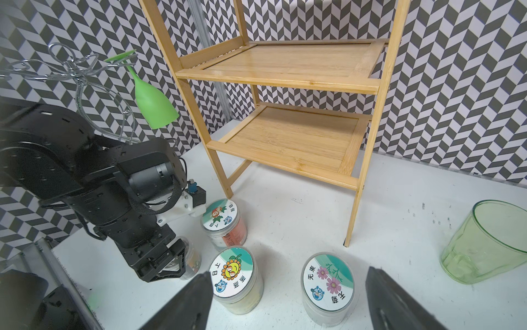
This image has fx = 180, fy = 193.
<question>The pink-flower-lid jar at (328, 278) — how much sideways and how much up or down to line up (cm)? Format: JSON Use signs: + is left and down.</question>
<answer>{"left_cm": -7.4, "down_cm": 17.1}</answer>
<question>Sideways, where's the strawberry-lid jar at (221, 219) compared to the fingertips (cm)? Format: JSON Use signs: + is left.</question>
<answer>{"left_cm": 11.7}</answer>
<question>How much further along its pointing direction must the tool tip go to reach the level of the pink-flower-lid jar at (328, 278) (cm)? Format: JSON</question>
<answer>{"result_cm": 12.1}</answer>
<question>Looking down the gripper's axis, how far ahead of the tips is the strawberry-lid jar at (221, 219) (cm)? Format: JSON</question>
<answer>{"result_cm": 22.9}</answer>
